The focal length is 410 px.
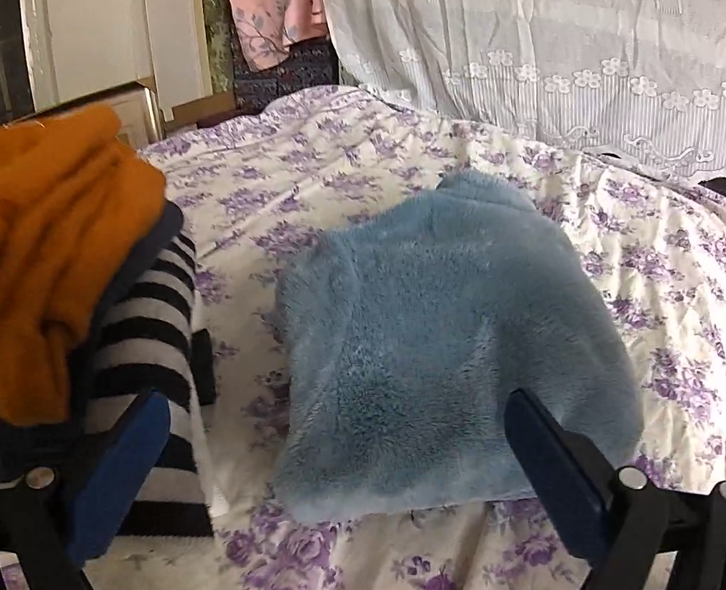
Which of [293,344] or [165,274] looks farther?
[165,274]

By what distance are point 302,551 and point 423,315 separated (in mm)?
132

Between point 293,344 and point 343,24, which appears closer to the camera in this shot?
point 293,344

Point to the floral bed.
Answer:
[692, 268]

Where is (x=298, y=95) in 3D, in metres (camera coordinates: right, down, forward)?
(-0.143, -0.452, 0.838)

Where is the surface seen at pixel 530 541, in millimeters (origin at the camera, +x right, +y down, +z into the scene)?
(85, 122, 163)

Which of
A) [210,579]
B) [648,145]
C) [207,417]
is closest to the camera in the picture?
[210,579]

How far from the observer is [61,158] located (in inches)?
5.35

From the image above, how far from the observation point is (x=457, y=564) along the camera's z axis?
0.160 m

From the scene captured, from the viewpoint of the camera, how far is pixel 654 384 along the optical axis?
9.18 inches

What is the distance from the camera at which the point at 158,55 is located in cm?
108.4

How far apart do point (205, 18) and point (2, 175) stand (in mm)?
1469

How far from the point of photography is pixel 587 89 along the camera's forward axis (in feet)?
1.900

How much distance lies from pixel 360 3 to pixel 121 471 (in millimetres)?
963

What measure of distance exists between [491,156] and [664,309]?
14.86 inches

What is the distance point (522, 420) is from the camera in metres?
0.101

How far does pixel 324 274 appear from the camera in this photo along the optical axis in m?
0.220

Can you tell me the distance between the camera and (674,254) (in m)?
0.358

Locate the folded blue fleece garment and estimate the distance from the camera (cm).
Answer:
[446,354], 18.2 cm
